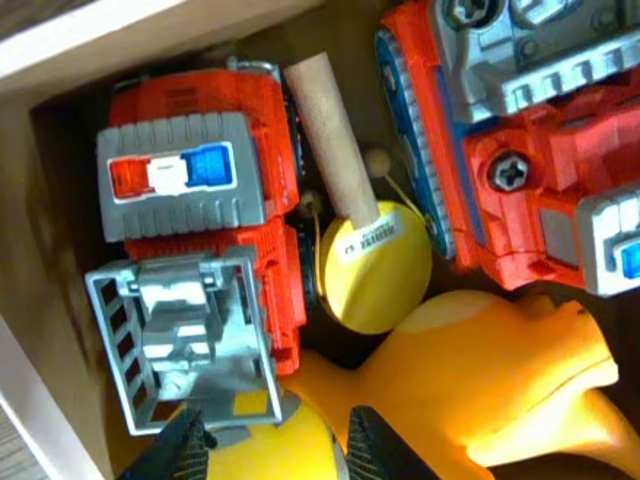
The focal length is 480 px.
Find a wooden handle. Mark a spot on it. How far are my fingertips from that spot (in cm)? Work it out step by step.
Where the fingertips would meet: pixel (276, 432), depth ≈ 9.5 cm
Wooden handle: pixel (311, 75), depth ≈ 14.6 cm
Forward = object depth - fingertip depth = 14.6 - 9.5 = 5.1 cm
Right of the fingertips ≈ 1.0 cm
Down from the fingertips ≈ -9.2 cm
Straight-line distance = √(forward² + right² + down²) = √(5.1² + 1.0² + (-9.2)²) = 10.6 cm
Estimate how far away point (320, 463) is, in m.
0.129
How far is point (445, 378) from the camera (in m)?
0.153
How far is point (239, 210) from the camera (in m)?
0.113
